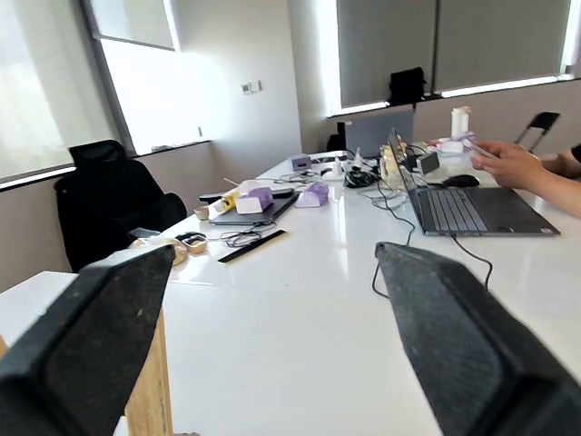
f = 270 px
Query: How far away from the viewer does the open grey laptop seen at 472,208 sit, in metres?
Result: It's roughly 0.708 m from the lens.
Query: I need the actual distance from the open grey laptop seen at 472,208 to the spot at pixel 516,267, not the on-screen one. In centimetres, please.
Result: Around 27.0 cm.
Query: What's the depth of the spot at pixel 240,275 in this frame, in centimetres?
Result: That's 61.2 cm.
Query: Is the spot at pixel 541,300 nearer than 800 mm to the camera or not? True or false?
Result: true
